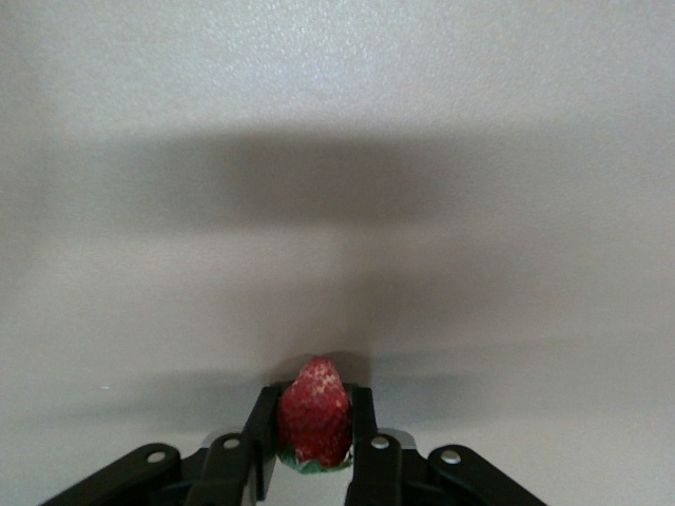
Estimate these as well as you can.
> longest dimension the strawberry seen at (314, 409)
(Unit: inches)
around 1.4 in
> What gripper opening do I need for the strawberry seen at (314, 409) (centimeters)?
around 2.5 cm
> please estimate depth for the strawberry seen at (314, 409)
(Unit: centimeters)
around 13.1 cm
